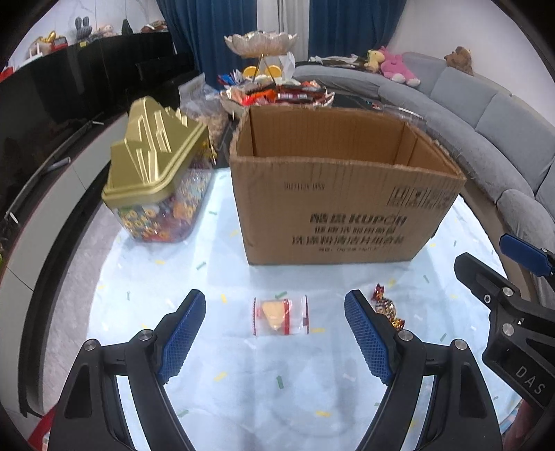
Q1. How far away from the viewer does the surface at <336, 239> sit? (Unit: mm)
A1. Close to 219 millimetres.

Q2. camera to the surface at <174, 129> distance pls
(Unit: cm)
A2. It's roughly 26.0 centimetres from the lens.

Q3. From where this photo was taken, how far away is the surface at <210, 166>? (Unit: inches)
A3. Roughly 14.7 inches from the viewpoint.

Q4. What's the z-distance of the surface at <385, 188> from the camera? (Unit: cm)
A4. Close to 16.1 centimetres.

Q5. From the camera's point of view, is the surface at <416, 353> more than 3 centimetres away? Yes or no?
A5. Yes

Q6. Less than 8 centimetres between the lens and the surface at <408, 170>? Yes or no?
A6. No

